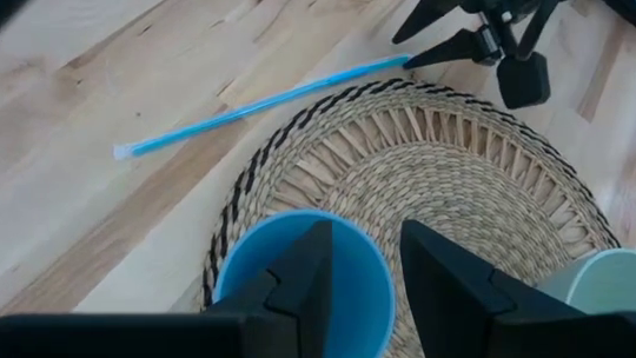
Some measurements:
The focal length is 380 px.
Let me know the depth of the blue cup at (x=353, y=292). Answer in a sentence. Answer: The camera is separated from the blue cup at (x=353, y=292) by 191 mm.
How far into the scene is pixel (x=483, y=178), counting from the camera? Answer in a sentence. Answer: The camera sees pixel (x=483, y=178) at a depth of 340 mm.
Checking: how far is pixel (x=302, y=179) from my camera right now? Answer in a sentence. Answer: From where the picture was taken, pixel (x=302, y=179) is about 298 mm away.
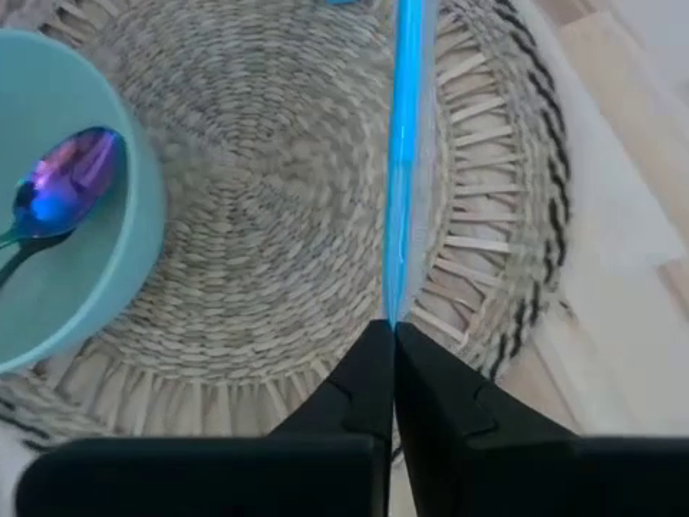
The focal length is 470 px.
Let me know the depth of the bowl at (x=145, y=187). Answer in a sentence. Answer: The camera is separated from the bowl at (x=145, y=187) by 195 mm.
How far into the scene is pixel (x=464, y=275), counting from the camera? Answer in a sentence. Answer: The camera sees pixel (x=464, y=275) at a depth of 250 mm.
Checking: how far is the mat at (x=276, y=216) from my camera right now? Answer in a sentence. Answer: From where the picture was taken, the mat at (x=276, y=216) is about 263 mm away.
